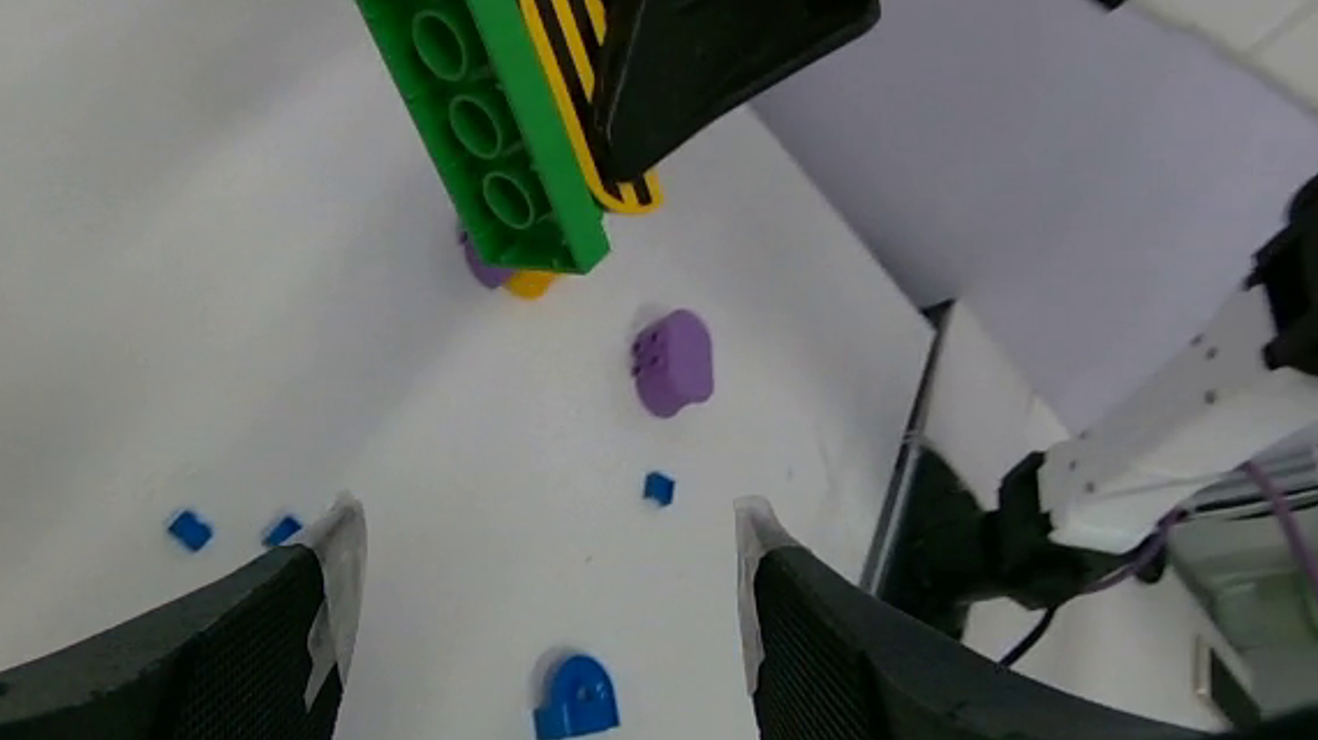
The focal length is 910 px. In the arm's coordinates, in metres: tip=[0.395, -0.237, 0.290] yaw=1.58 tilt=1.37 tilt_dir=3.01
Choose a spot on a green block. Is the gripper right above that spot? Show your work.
Green block: pixel (438, 5)
Spot straight below the gripper: (159, 710)
Error right in the image ≈ -0.036 m (measured in the arm's xy plane; from this camera angle, the point appears right of the landing spot)
Error up in the image ≈ 0.081 m
Image right, in the arm's axes = (cos(yaw), sin(yaw)) = (cos(1.58), sin(1.58)) = (-0.009, 1.000)
Image up, in the arm's axes = (-sin(yaw), cos(yaw)) = (-1.000, -0.009)
Move = error right × image right + error up × image up = -0.036 × (-0.009, 1.000) + 0.081 × (-1.000, -0.009) = (-0.081, -0.037) m
Goal = tip + move = (0.395, -0.237) + (-0.081, -0.037) = (0.314, -0.274) m
Distance to move = √((-0.081)² + (-0.037)²) = 0.089 m
Lined up (within 0.02 m)? 0.089 ≥ 0.02, so no
